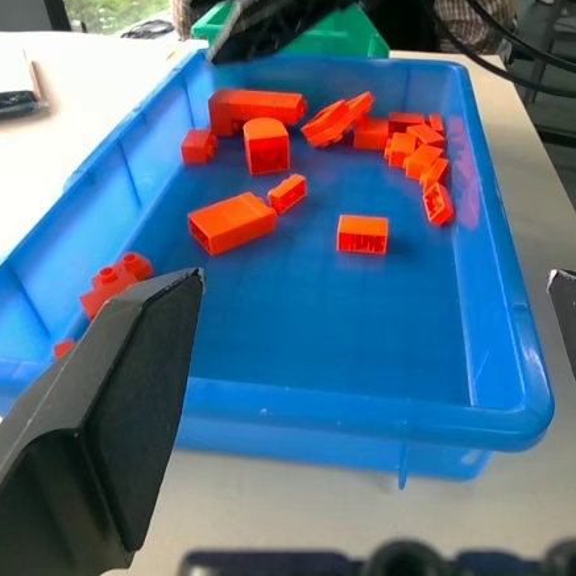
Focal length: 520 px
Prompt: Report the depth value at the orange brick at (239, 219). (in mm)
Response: ~319 mm

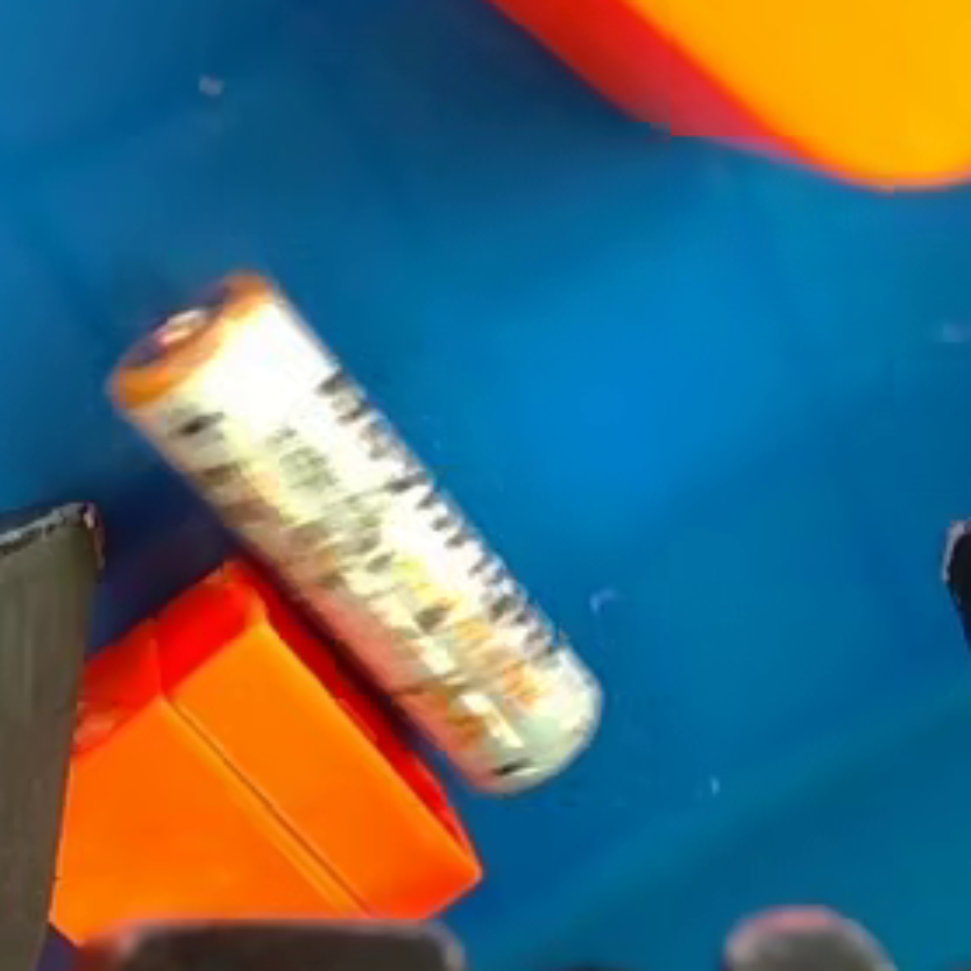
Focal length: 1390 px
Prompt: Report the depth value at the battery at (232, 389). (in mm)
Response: ~99 mm

